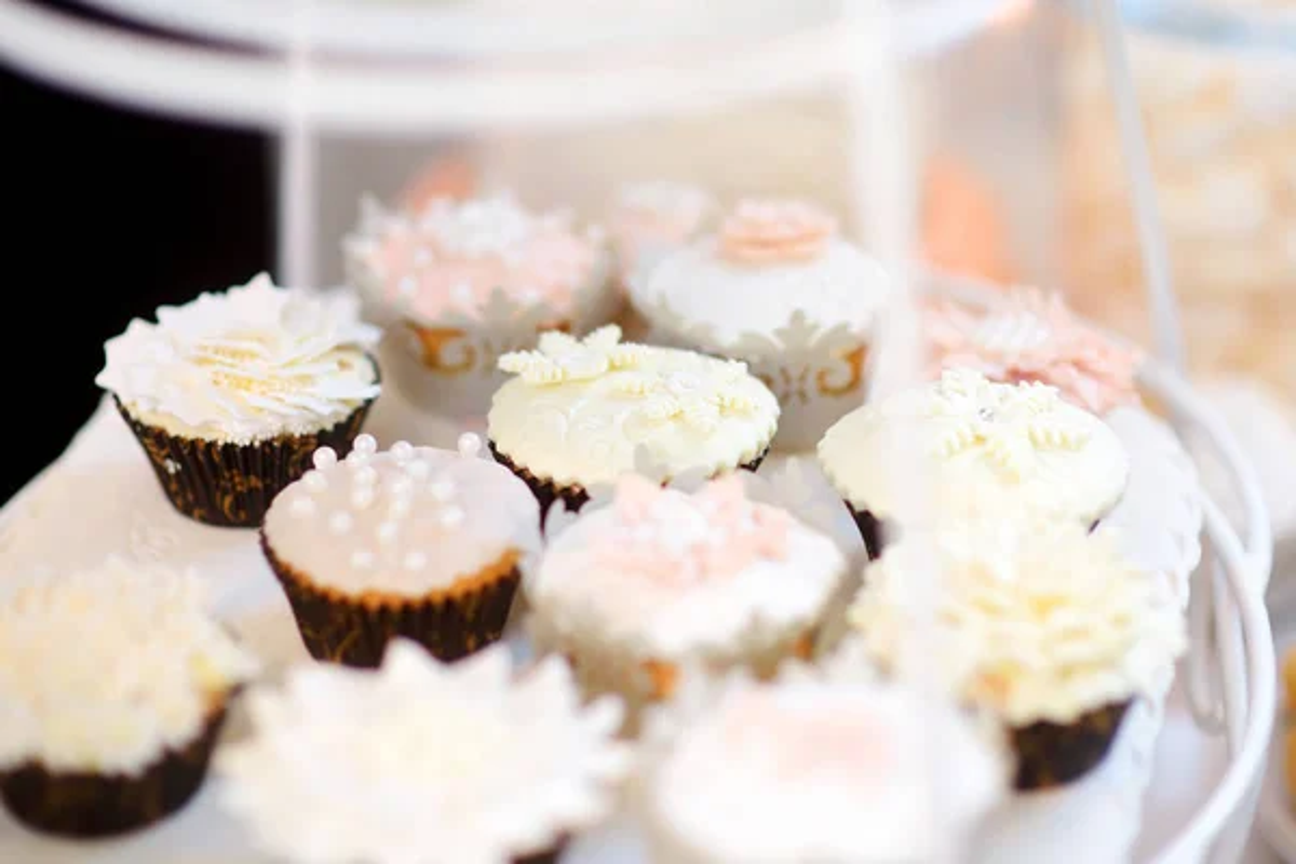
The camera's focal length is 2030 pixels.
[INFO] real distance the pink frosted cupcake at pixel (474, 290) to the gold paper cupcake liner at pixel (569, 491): 3.9 inches
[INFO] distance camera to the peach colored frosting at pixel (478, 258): 22.7 inches
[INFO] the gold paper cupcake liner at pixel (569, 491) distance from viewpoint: 19.4 inches
